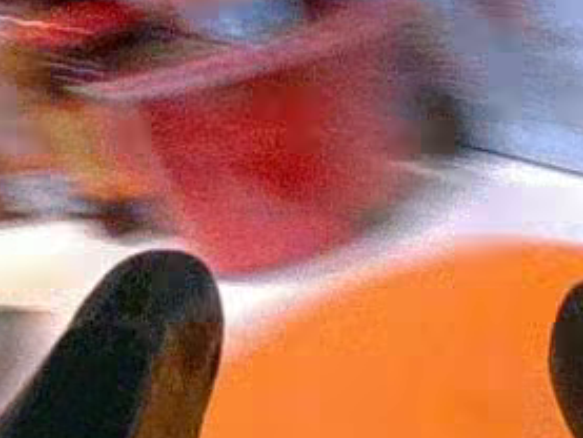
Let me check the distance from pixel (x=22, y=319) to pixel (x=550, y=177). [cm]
~21.9 centimetres
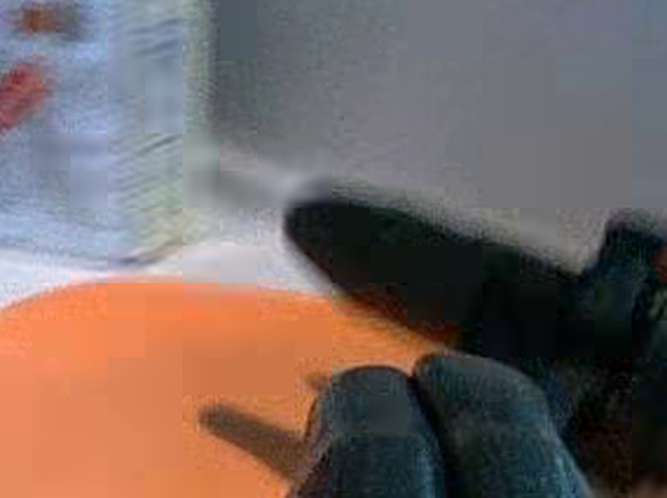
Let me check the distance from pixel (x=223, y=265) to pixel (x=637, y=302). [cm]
~28.0 centimetres
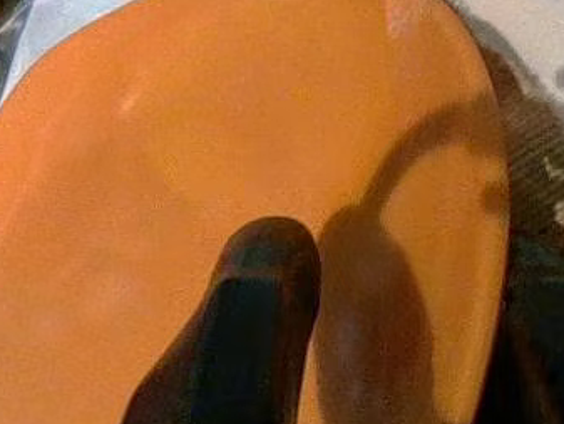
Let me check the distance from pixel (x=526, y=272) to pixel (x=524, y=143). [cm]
~3.2 centimetres
